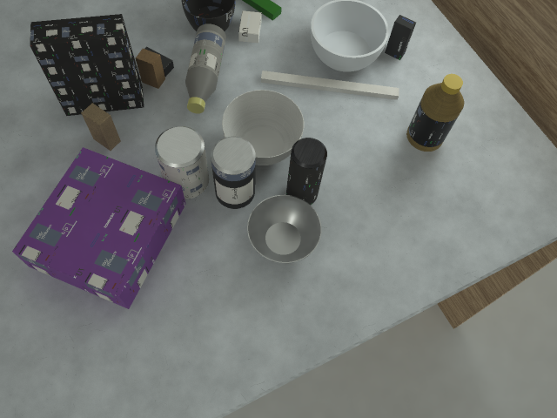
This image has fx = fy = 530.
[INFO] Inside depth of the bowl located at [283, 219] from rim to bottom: 0.041 m
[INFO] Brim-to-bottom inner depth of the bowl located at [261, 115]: 0.066 m
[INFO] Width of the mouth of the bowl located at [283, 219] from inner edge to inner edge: 0.112 m
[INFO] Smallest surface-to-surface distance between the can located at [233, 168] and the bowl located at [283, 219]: 0.025 m
